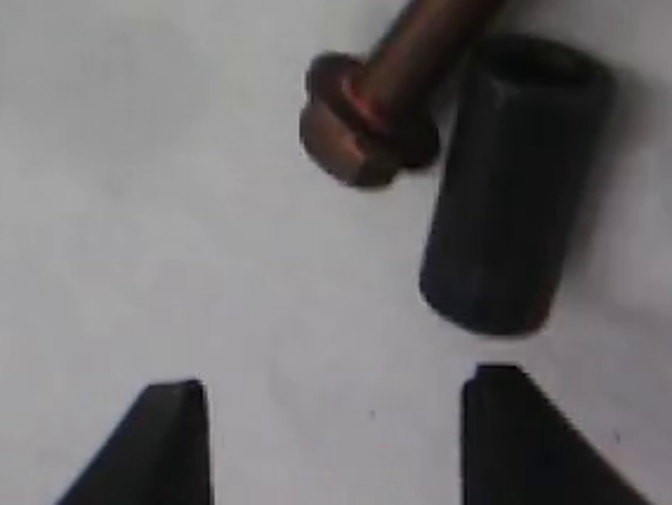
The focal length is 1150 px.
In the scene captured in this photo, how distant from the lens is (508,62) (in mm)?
130

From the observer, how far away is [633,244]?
0.145 m

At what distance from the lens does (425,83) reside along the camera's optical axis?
135 millimetres

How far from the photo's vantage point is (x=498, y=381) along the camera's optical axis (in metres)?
0.113

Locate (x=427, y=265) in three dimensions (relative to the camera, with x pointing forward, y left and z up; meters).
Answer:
(0.143, -0.011, -0.001)

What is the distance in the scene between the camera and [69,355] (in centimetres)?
19.6

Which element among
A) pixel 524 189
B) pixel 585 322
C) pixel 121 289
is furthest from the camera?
pixel 121 289

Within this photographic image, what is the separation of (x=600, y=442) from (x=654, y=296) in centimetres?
2.4

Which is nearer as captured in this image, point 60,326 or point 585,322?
point 585,322

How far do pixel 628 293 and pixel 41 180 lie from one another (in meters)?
0.090

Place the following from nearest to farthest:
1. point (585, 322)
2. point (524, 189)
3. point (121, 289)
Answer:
1. point (524, 189)
2. point (585, 322)
3. point (121, 289)

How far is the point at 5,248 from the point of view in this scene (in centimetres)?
19.1

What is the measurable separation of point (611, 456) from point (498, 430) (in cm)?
6.4

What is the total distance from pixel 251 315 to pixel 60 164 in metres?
0.037

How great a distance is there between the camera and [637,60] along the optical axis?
0.134 metres

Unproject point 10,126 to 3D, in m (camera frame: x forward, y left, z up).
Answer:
(0.179, 0.050, 0.019)

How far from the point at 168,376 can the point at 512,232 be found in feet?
0.247

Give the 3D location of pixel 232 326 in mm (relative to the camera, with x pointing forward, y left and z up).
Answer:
(179, 16, -11)

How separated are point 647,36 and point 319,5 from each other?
0.135ft

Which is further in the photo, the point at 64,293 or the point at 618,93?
the point at 64,293

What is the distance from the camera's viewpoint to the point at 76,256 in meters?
0.185

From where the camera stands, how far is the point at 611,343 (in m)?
0.153

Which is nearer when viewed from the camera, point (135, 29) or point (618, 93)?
point (618, 93)
